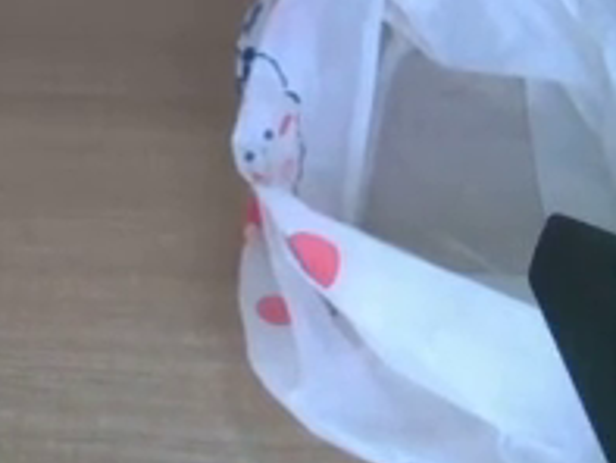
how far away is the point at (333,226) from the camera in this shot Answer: Approx. 42.7 centimeters
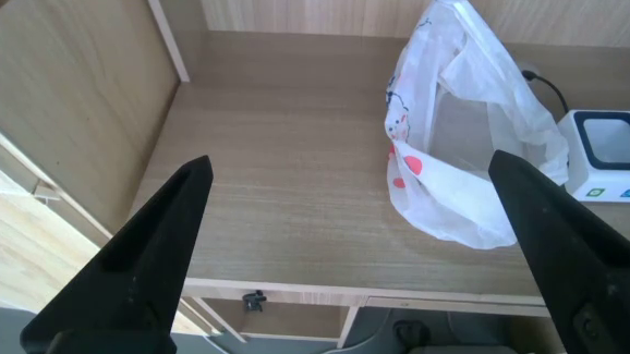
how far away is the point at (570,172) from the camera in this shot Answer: Approx. 46.8 centimeters
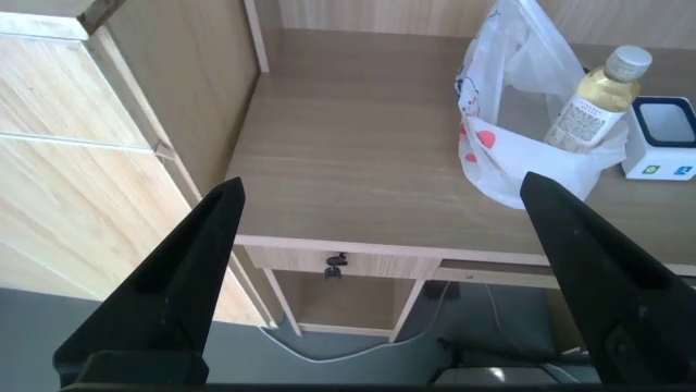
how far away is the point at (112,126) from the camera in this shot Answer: Approx. 36.5 centimeters
